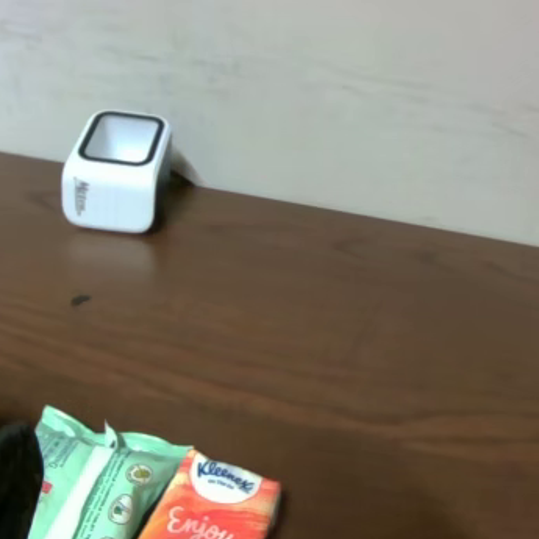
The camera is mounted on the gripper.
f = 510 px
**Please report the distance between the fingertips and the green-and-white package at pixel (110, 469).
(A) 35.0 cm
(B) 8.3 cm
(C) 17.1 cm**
C

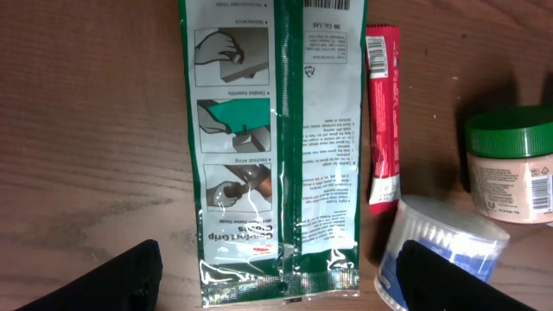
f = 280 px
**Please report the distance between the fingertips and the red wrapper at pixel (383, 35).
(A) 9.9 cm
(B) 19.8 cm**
B

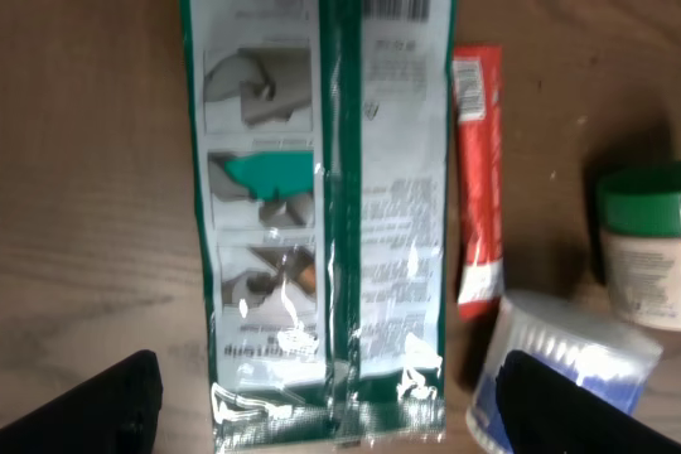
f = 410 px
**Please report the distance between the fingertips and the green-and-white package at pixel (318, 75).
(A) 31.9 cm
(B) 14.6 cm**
B

